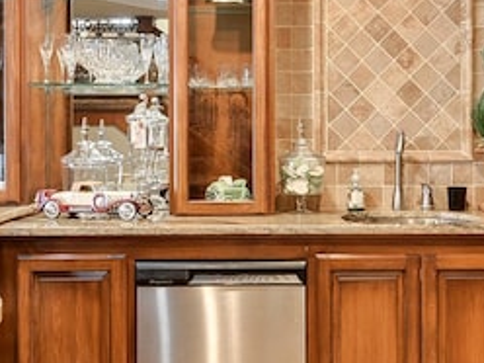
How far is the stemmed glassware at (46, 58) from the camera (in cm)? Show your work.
Endpoints: (45, 34), (45, 82)
Real size ≈ 20.1 cm
Size in the image = 82 - 34 = 48 px
Focal length ≈ 630 px
Depth = focal length × real size / size in the image = 630 × 20.1 / 48 = 263.8 cm
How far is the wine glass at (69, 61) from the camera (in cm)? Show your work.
Endpoints: (65, 34), (69, 83)
Real size ≈ 21.1 cm
Size in the image = √((69 - 65)² + (83 - 34)²) = 49 px
Depth = focal length × real size / size in the image = 630 × 21.1 / 49 = 271.3 cm
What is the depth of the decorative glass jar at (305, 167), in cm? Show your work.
Endpoints: (302, 121), (302, 212)
Real size ≈ 39.6 cm
Size in the image = 212 - 121 = 91 px
Depth = focal length × real size / size in the image = 630 × 39.6 / 91 = 274.2 cm
